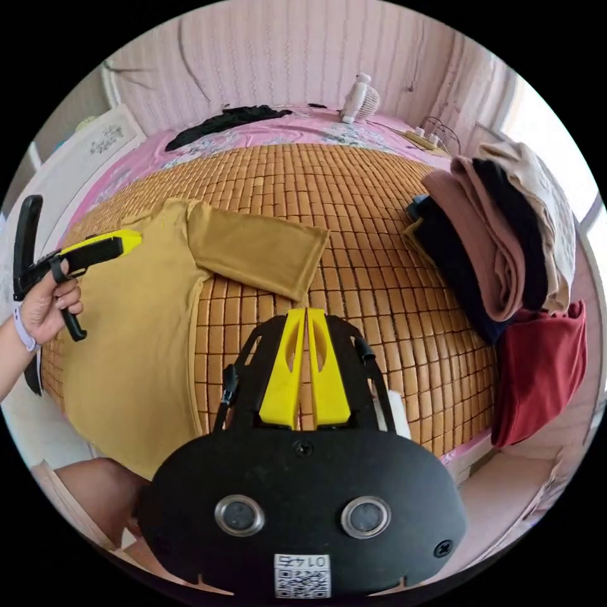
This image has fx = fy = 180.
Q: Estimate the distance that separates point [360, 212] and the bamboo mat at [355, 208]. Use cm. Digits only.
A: 1.6
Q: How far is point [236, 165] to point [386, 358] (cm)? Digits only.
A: 63.2
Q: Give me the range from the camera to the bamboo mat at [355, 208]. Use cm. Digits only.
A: 34.7
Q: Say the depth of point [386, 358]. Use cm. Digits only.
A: 24.4
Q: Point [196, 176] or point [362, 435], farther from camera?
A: point [196, 176]
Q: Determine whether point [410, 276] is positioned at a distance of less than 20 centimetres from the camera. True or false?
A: False.
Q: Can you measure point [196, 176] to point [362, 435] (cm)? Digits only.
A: 67.8
